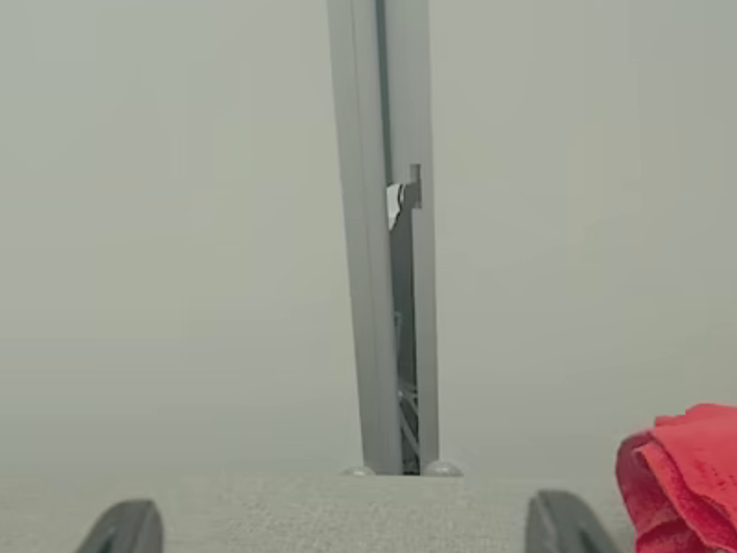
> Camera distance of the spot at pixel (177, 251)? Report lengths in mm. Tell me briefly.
The camera is 764 mm from the spot at pixel (177, 251).
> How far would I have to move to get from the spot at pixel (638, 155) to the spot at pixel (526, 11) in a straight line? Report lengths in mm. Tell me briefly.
Straight line: 133 mm.
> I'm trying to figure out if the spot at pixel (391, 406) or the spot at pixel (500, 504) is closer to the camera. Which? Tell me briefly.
The spot at pixel (500, 504) is nearer the lens.
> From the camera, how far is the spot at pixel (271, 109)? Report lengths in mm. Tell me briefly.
That's 739 mm.
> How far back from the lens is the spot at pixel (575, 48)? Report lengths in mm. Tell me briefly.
Somewhere near 707 mm.
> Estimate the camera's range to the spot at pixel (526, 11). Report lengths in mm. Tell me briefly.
It's roughly 708 mm from the lens.
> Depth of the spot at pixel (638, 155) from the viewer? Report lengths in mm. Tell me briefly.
The depth is 713 mm.
